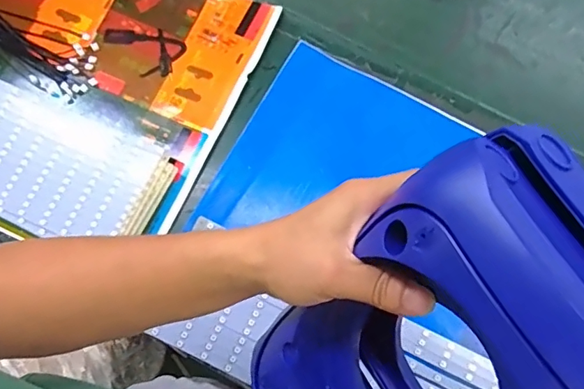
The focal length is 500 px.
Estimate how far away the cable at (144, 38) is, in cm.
60.0
